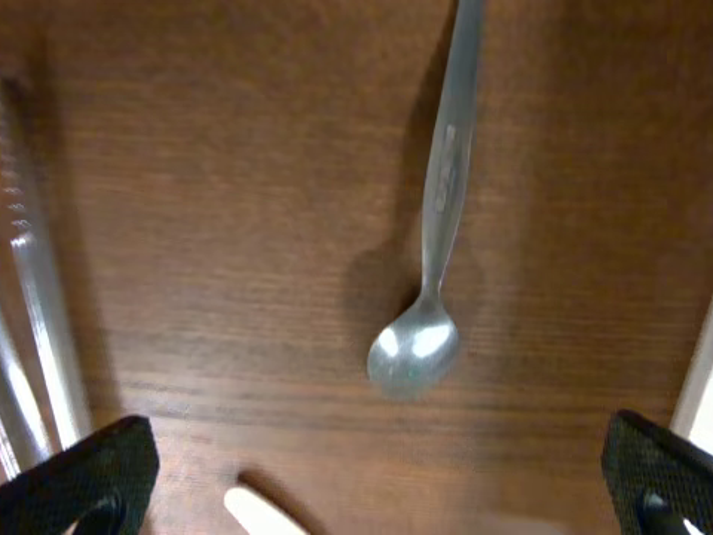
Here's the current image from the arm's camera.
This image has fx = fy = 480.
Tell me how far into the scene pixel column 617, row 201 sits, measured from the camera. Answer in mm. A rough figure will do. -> 140
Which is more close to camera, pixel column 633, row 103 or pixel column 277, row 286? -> pixel column 633, row 103
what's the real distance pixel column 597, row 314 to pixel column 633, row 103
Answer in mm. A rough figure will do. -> 65
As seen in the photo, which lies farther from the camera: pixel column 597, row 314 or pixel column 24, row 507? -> pixel column 597, row 314
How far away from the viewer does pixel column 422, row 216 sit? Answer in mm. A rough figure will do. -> 150
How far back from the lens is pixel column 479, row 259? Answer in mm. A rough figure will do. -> 152
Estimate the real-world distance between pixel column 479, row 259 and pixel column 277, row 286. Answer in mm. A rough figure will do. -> 67
